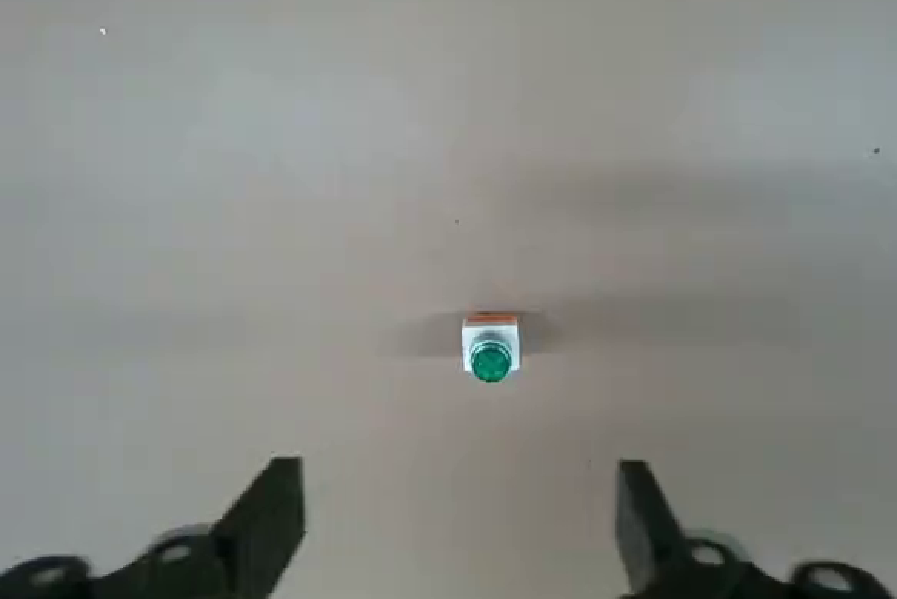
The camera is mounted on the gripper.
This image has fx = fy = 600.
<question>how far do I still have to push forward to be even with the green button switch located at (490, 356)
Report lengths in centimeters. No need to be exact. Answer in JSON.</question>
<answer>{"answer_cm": 21}</answer>
